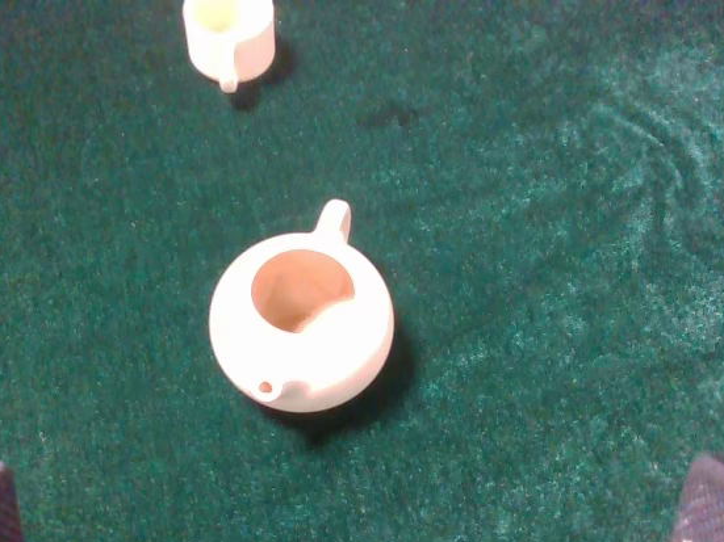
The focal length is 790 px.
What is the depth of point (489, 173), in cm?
46.8
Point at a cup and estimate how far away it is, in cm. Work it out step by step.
Pixel: (229, 37)
Endpoints: (187, 46), (275, 46)
Apparent size = 275 - 187 = 88 px
Actual size ≈ 5.3 cm
Depth = focal length × actual size / apparent size = 790 × 5.3 / 88 = 47.6 cm
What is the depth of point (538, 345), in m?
0.414
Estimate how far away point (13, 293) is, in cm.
42.1
